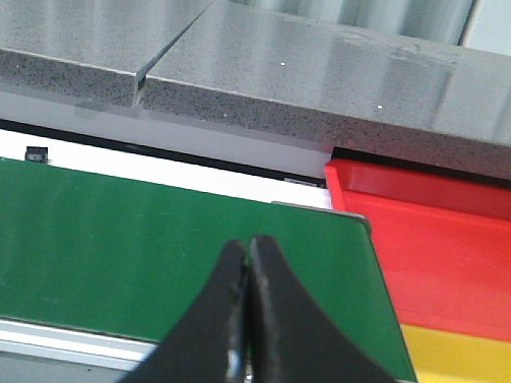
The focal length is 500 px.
Input: Is the separation between the red tray located at (472, 255) and the tool tip below 900 mm?
Output: yep
